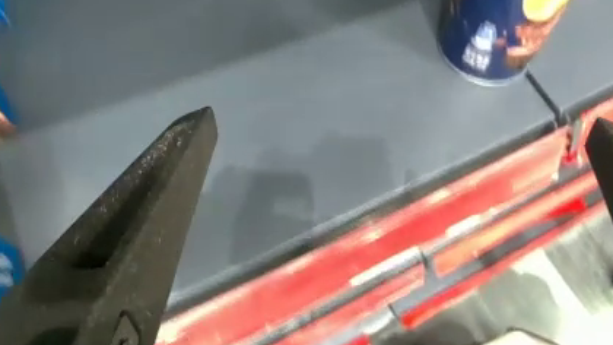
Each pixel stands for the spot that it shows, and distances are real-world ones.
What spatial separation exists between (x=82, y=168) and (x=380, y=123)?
177 millimetres

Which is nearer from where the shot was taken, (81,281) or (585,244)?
(81,281)

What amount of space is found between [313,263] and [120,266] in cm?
19.4

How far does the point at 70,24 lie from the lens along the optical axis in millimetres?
328

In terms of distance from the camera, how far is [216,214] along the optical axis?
27.7 centimetres

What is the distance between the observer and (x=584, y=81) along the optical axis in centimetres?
31.8

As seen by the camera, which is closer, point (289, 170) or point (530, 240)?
point (289, 170)

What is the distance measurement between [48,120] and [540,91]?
0.315m

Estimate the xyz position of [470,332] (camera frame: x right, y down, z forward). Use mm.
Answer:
(372, 362, 1052)

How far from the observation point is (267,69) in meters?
0.316

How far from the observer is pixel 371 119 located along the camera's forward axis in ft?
0.990

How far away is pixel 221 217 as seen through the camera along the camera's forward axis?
10.88 inches

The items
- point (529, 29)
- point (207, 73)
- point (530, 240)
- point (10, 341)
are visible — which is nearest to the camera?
point (10, 341)

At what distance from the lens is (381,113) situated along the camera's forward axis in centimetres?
30.4

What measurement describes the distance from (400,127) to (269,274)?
12.1 cm

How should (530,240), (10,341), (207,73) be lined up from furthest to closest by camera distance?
(530,240), (207,73), (10,341)

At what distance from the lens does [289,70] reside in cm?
31.5

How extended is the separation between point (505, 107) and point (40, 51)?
0.303 metres

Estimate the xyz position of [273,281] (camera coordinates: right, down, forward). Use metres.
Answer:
(-0.017, 0.058, 0.263)

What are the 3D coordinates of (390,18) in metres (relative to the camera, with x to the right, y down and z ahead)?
(0.061, -0.111, 0.334)

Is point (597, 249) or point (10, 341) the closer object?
point (10, 341)

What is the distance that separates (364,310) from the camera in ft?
2.113
